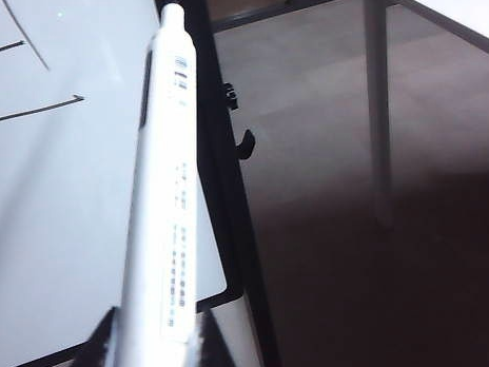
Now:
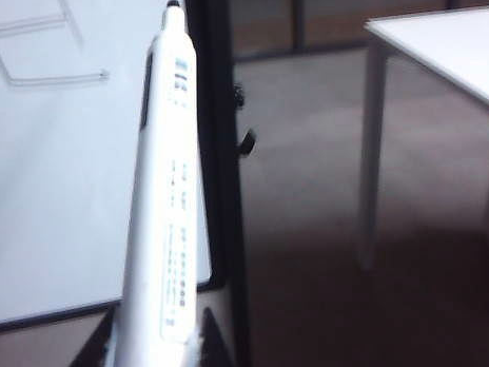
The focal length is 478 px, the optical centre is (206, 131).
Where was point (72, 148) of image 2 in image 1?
[56, 180]
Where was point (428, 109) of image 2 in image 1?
[432, 49]
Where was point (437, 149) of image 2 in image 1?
[446, 90]
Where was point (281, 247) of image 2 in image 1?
[298, 212]
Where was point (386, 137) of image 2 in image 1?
[392, 84]
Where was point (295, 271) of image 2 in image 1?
[315, 235]
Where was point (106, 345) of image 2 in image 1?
on the gripper
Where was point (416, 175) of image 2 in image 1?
[427, 120]
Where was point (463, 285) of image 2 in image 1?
[486, 229]
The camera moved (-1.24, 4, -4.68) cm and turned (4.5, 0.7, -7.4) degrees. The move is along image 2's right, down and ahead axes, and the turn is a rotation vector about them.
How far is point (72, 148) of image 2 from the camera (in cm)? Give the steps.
Same point in image 1: (56, 180)
Lens distortion: small
With the camera's turn undone = (56, 180) rotated by (-4.5, -0.7, 7.4) degrees = (41, 198)
Shift in y = 198 - 148 = 50 px
Pixels from centre = 198 - 131 = 67 px
Depth = (focal length * move down - pixels from centre * move ahead) / shift = (478 * 4 - 67 * (-4.68)) / 50 = (1912 - (-313.56)) / 50 = 2225.56 / 50 = 44.5 cm
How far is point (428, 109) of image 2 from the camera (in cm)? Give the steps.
Same point in image 1: (432, 49)
Lens distortion: small
With the camera's turn undone = (432, 49) rotated by (-4.5, -0.7, 7.4) degrees = (429, 116)
Shift in y = 116 - 109 = 7 px, too small to triangulate
Depth by eye ≈ 257.0 cm
